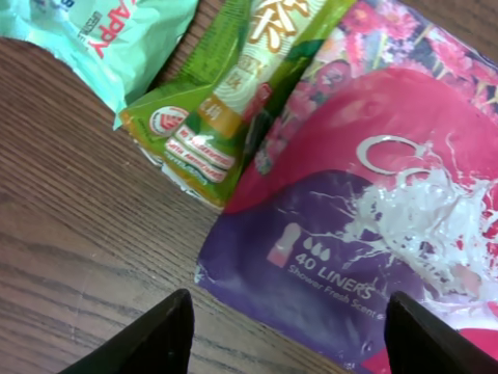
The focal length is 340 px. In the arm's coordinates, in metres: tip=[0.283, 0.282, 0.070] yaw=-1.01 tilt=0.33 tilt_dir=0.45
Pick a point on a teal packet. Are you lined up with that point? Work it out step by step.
Teal packet: pixel (111, 36)
Where the gripper would land: (285, 282)
Gap right in the picture ≈ -0.067 m
Gap up in the picture ≈ 0.088 m
Picture right, in the arm's axes = (cos(yaw), sin(yaw)) = (cos(-1.01), sin(-1.01)) = (0.532, -0.847)
Picture up, in the arm's axes = (-sin(yaw), cos(yaw)) = (0.847, 0.532)
Move = gap right * picture right + gap up * picture up = -0.067 * (0.532, -0.847) + 0.088 * (0.847, 0.532) = (0.039, 0.104) m
Target = tip + move = (0.283, 0.282) + (0.039, 0.104) = (0.322, 0.386) m
Distance to move = sqrt(0.039^2 + 0.104^2) = 0.111 m
Lined up (within 0.02 m)? 0.111 >= 0.02, so no
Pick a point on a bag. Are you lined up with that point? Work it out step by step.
Bag: pixel (430, 187)
Where the gripper would land: (285, 282)
Gap right in the picture ≈ 0.046 m
Gap up in the picture ≈ 0.034 m
Picture right, in the arm's axes = (cos(yaw), sin(yaw)) = (cos(-1.01), sin(-1.01)) = (0.532, -0.847)
Picture up, in the arm's axes = (-sin(yaw), cos(yaw)) = (0.847, 0.532)
Move = gap right * picture right + gap up * picture up = 0.046 * (0.532, -0.847) + 0.034 * (0.847, 0.532) = (0.053, -0.021) m
Target = tip + move = (0.283, 0.282) + (0.053, -0.021) = (0.336, 0.261) m
Distance to move = sqrt(0.053^2 + (-0.021)^2) = 0.057 m
Lined up (within 0.02 m)? 0.057 >= 0.02, so no
